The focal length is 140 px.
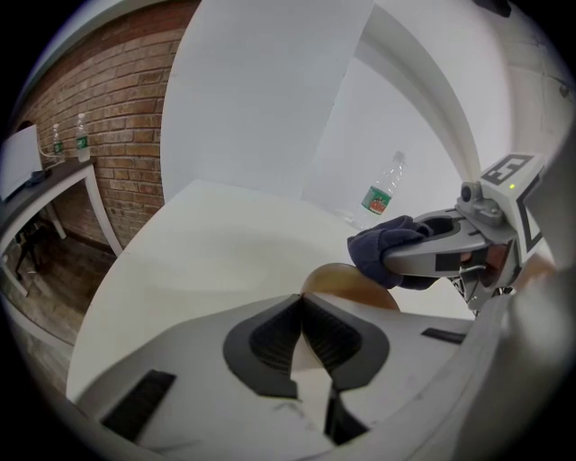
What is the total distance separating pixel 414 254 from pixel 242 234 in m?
0.227

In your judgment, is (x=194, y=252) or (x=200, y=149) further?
(x=200, y=149)

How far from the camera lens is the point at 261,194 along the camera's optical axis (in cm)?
34.8

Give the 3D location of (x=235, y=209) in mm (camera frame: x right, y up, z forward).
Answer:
(-122, 37, 263)

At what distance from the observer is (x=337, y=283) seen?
142 mm

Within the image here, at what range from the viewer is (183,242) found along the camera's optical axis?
16.1cm

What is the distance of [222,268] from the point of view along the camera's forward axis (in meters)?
0.156

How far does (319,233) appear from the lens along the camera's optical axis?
0.945 ft

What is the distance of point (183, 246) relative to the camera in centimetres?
15.6

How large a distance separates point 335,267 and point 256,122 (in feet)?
1.096

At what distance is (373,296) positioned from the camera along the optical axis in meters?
0.136

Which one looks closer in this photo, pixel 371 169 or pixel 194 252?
pixel 194 252

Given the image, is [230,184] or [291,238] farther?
[230,184]

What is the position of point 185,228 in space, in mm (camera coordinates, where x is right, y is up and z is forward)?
(-173, -1, 181)

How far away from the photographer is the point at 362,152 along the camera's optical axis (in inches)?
15.64

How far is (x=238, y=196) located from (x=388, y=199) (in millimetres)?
365

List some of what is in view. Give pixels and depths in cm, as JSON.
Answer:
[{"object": "bottle", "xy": [382, 194], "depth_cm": 29.3}, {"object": "bowl", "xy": [353, 287], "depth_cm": 14.2}]

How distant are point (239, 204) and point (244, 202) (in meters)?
0.016
